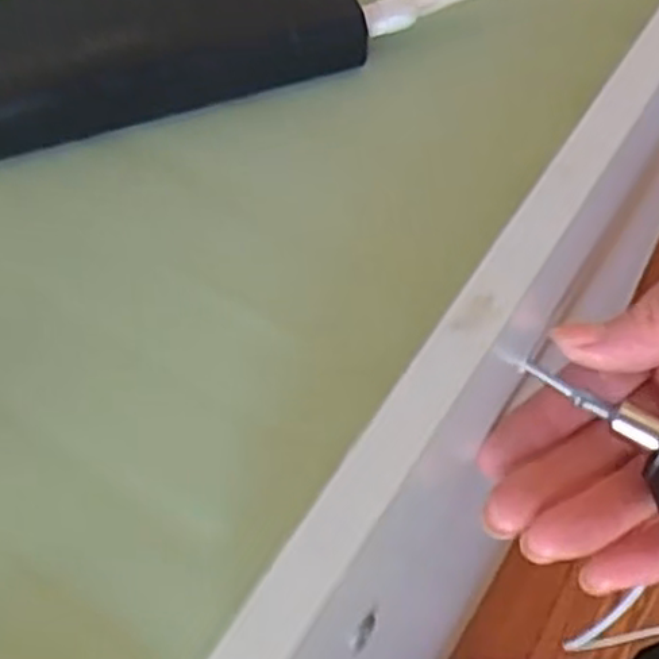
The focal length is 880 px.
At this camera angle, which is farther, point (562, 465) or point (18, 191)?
point (18, 191)

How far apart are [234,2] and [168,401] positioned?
14.7cm

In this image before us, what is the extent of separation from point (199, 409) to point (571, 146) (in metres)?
0.121

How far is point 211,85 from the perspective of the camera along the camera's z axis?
0.981 ft

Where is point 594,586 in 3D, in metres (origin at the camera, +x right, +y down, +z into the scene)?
(0.070, 0.067, 0.241)

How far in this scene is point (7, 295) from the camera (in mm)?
267

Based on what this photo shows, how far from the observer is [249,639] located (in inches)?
6.21

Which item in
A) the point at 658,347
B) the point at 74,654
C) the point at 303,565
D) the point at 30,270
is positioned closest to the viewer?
the point at 303,565

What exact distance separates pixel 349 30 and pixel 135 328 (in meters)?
0.130

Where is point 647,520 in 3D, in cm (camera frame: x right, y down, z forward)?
(8.6, 5.1, 24.5)

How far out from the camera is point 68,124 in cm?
29.1

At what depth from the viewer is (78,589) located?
0.210 meters

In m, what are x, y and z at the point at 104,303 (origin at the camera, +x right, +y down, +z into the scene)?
(-0.068, -0.008, 0.264)

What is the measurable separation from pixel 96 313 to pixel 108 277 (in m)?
0.014

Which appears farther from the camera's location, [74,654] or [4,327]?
[4,327]

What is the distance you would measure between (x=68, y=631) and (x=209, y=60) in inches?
7.25

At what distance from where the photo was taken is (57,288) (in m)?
0.268

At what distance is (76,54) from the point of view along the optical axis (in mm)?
283

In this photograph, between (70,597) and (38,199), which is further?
(38,199)

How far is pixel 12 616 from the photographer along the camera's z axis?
0.208 metres

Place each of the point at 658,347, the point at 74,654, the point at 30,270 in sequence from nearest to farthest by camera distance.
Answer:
the point at 74,654
the point at 658,347
the point at 30,270

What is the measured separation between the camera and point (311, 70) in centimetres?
30.7
